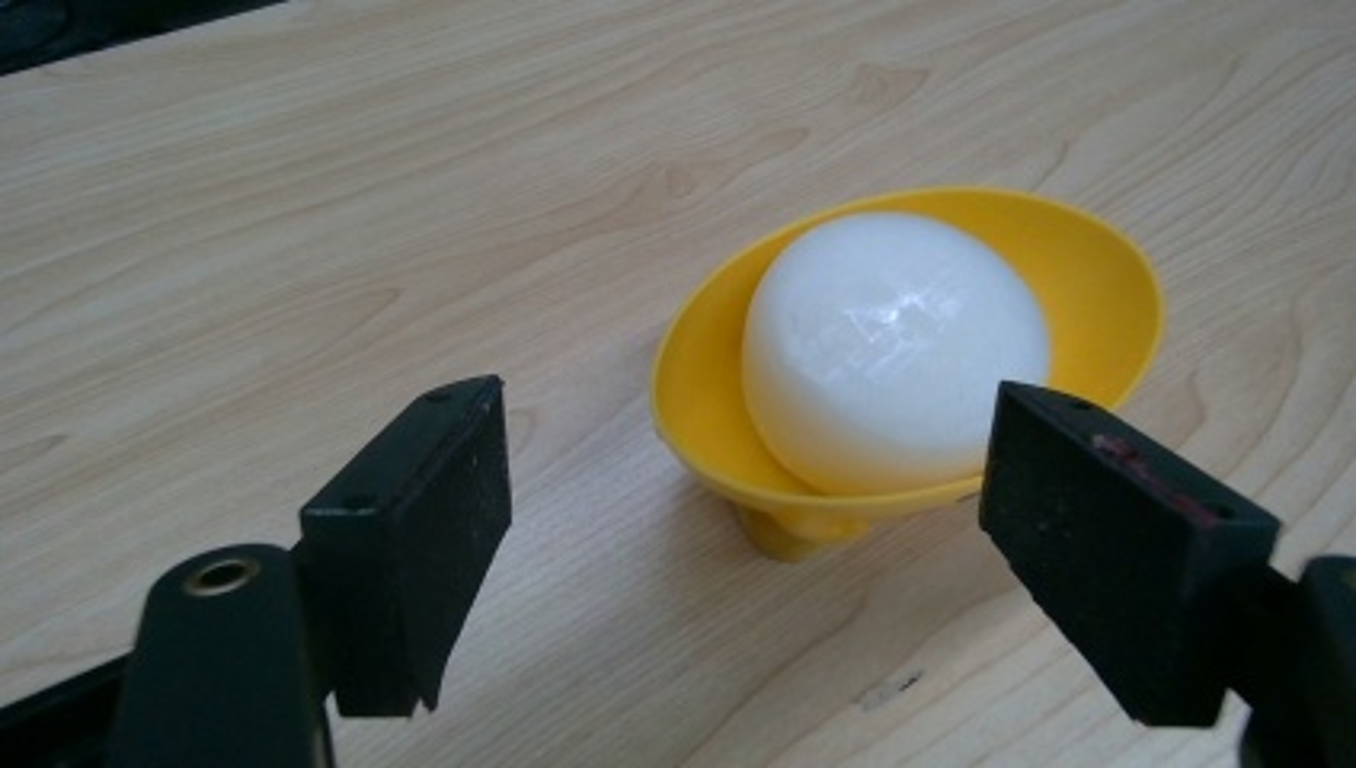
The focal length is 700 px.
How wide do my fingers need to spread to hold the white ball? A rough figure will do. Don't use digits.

sixty-three millimetres

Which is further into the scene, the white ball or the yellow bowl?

the yellow bowl

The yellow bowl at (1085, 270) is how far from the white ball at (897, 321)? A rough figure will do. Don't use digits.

sixty-eight millimetres

